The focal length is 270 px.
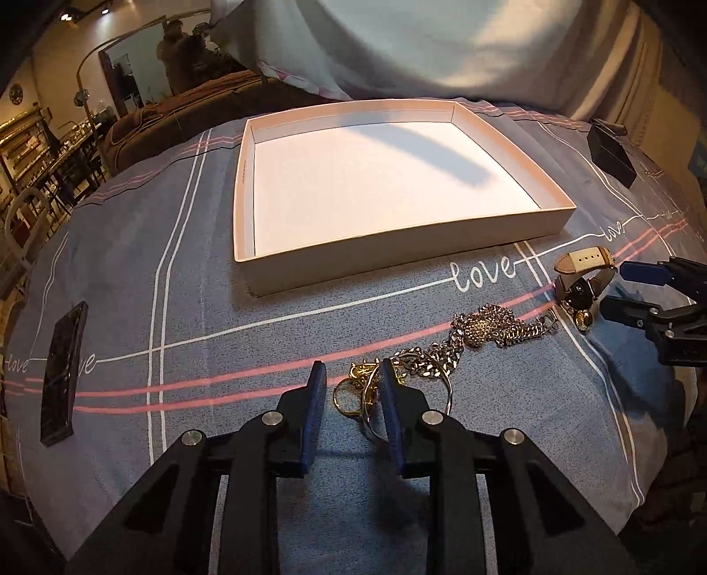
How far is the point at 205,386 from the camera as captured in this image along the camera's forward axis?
14.3 cm

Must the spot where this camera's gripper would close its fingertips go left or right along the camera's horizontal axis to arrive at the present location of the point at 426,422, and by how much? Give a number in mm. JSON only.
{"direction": "right", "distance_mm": 22}

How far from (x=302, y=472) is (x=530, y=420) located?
0.134 metres

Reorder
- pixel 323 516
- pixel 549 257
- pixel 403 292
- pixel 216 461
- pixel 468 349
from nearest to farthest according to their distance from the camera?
pixel 216 461, pixel 323 516, pixel 468 349, pixel 403 292, pixel 549 257

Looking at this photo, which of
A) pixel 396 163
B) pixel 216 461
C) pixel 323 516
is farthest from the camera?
pixel 396 163

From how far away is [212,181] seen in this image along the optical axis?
0.259 meters

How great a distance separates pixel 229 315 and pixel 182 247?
0.098 meters

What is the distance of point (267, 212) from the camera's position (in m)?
0.218

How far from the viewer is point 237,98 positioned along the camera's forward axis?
2.436ft

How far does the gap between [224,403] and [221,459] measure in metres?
0.083

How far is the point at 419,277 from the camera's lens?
7.09 inches

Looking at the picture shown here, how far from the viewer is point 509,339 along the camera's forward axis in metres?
0.152

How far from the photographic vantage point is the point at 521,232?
193 mm

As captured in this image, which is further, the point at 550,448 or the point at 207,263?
the point at 207,263

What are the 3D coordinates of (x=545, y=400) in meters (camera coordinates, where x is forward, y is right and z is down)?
(0.129, 0.120, 0.064)

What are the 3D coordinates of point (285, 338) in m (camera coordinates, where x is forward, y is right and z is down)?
(0.159, -0.041, 0.024)

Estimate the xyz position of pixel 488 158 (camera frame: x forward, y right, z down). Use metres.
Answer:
(0.274, 0.167, -0.172)

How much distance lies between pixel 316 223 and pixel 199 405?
0.515 feet

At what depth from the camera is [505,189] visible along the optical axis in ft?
0.788

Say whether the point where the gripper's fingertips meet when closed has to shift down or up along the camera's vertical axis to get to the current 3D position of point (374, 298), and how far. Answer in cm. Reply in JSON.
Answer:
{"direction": "up", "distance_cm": 3.4}

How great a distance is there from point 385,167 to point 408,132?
10.4 centimetres

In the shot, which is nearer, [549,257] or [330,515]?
[330,515]

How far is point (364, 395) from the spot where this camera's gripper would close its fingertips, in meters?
0.019

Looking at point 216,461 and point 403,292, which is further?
point 403,292

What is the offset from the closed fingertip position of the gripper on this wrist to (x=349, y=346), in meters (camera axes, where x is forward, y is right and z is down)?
(0.025, -0.002, -0.007)

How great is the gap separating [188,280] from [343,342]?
133 millimetres

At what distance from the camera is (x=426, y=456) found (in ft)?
0.213
